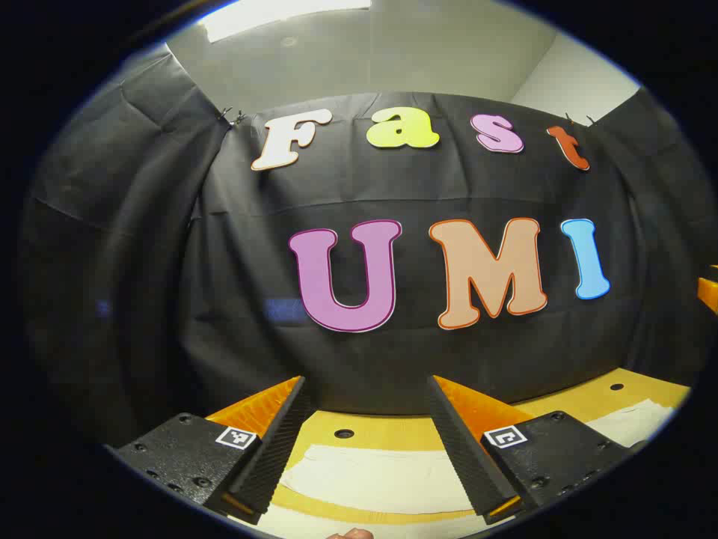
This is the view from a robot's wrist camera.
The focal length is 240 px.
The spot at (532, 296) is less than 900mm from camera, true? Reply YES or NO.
YES.
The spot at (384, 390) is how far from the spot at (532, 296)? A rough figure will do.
Roughly 500mm.
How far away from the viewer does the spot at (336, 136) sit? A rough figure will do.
Roughly 697mm.
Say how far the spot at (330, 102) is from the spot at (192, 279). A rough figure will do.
Roughly 933mm.
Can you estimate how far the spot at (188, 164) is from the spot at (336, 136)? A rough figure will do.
Roughly 574mm.
